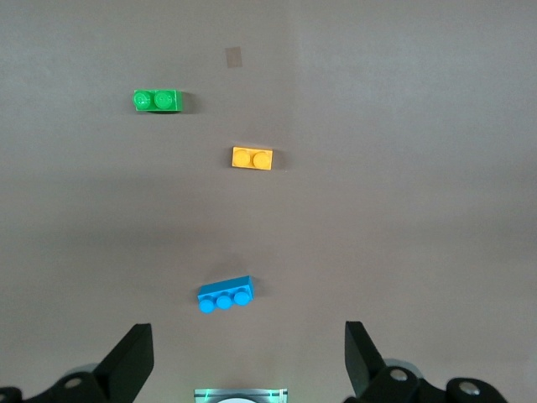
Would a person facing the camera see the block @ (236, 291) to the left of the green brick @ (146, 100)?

yes

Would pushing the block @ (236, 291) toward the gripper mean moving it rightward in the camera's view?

yes

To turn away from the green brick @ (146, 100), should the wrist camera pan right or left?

right

